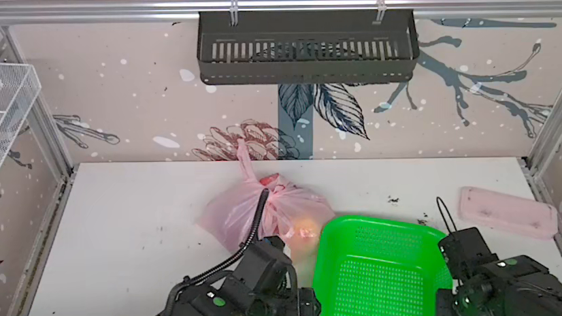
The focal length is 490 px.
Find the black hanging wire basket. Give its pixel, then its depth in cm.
(234, 47), 97.4 cm
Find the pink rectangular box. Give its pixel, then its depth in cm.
(519, 214), 110.6 cm
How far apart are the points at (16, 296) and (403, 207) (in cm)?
89.5
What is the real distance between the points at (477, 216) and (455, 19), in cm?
43.1
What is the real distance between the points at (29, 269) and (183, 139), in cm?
46.8
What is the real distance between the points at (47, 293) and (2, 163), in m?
0.317
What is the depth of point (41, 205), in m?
1.202
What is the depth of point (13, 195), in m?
1.095
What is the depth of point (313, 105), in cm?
118.0
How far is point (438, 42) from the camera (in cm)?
105.3
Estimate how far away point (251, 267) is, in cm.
65.1
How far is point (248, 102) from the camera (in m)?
1.174
